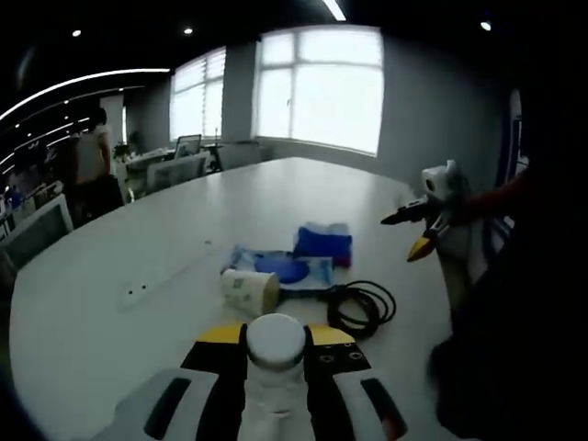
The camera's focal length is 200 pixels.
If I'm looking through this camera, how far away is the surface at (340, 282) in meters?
roughly 0.367m

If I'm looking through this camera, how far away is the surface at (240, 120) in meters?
roughly 2.515m

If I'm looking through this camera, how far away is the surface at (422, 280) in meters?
roughly 0.365m

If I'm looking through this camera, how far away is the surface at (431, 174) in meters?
roughly 0.262m

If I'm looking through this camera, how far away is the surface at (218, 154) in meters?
roughly 1.299m

